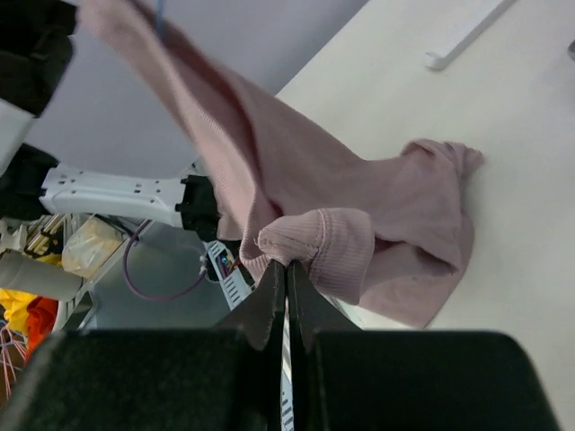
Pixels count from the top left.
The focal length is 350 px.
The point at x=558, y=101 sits 43 centimeters from the camera.
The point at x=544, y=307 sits 35 centimeters from the camera.
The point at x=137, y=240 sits 85 centimeters from the camera.
